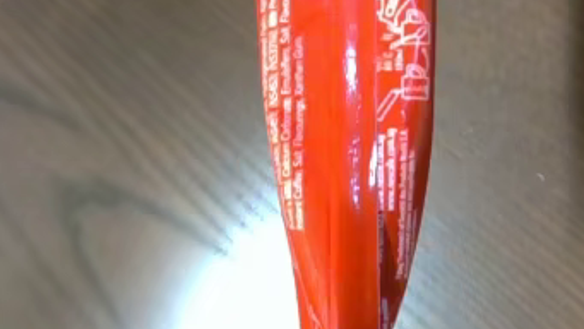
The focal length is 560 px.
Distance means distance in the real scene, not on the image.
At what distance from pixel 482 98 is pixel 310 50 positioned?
6.41 inches

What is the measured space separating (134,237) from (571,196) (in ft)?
0.667

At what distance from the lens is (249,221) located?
10.30 inches

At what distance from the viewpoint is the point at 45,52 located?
0.965ft

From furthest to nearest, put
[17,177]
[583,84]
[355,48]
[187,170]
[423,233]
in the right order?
[17,177]
[187,170]
[423,233]
[583,84]
[355,48]

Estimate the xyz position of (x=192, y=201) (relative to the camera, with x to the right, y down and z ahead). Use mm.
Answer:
(-46, 18, 271)

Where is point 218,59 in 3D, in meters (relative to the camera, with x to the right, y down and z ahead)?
(-0.033, -0.048, 0.263)

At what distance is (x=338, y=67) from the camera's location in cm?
8.0

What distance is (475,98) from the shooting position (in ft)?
0.740

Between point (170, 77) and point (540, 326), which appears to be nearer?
point (540, 326)

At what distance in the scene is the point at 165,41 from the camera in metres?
0.272

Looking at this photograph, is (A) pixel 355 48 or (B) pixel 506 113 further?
(B) pixel 506 113

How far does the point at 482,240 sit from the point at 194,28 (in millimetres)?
162

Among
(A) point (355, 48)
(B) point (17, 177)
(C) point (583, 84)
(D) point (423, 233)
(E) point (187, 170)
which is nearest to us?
(A) point (355, 48)

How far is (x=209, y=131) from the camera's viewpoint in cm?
26.6

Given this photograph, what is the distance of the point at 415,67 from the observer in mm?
82

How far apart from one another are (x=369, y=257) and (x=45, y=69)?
0.259 metres

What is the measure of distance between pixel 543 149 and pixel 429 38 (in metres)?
0.158

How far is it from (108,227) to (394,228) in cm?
23.1

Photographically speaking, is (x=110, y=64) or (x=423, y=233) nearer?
(x=423, y=233)

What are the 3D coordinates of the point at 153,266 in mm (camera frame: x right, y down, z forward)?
(-68, 51, 280)

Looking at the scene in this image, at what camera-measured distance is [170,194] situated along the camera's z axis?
0.275 meters

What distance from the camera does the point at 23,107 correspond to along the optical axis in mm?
301
